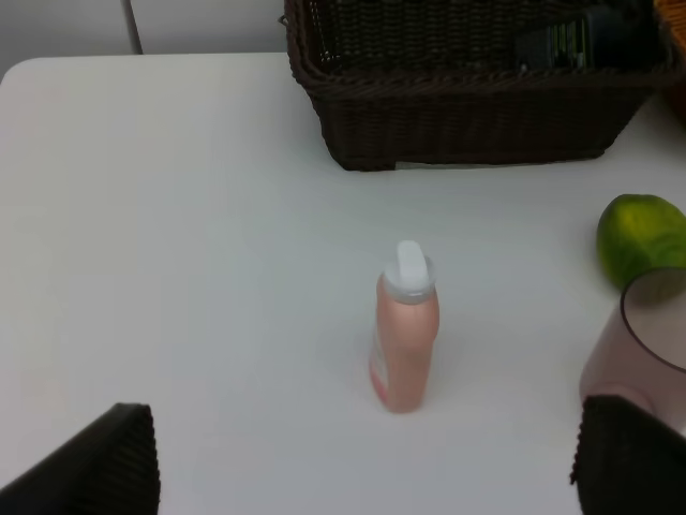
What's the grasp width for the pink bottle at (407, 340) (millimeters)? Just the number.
35
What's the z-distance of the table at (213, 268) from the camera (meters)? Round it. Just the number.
0.47
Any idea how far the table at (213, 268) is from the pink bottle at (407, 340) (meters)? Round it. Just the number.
0.18
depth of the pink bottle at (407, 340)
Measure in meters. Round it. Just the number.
0.34
